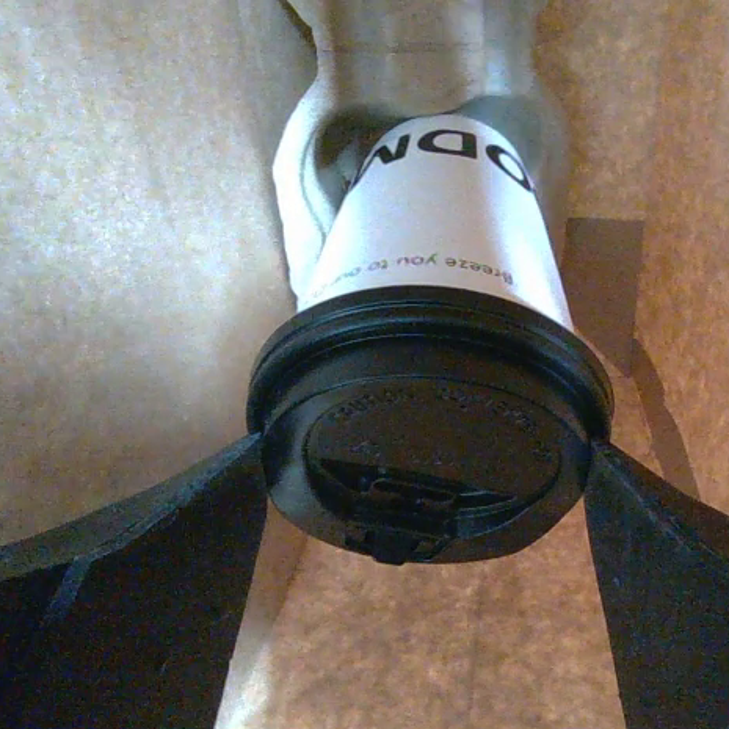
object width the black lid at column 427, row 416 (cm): 8.1
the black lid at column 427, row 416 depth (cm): 12.5
